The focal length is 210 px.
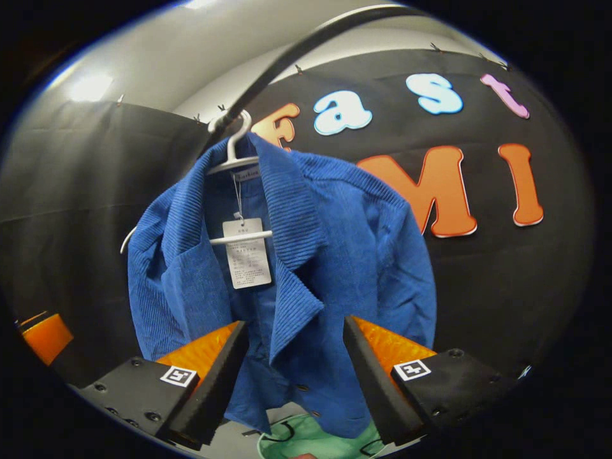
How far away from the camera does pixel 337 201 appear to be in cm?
20.1

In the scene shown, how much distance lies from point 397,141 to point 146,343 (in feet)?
2.82

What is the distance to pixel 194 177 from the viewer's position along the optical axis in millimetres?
199

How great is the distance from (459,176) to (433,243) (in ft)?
0.87

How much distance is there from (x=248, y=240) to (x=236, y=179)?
90mm

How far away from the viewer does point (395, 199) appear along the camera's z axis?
20.7cm

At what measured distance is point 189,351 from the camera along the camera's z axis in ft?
0.29

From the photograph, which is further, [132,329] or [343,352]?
[132,329]

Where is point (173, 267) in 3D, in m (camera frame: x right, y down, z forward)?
(-0.139, 0.045, 0.181)

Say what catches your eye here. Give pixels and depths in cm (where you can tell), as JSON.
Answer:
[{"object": "paper tag", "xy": [247, 255], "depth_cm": 24.2}, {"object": "blue corduroy jacket", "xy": [352, 255], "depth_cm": 19.1}, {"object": "white hanger", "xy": [231, 156]}, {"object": "green hamper", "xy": [314, 440]}, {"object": "black rail", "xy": [288, 57]}]

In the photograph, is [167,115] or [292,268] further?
[167,115]

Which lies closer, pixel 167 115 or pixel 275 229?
pixel 275 229

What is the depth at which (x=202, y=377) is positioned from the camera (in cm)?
6.6

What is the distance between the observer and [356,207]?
0.655ft

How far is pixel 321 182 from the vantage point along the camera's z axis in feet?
0.68

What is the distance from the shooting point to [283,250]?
0.589 ft

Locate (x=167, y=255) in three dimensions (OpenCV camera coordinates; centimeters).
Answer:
(-15.8, 3.4, 19.4)

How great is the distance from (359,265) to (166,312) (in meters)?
0.26
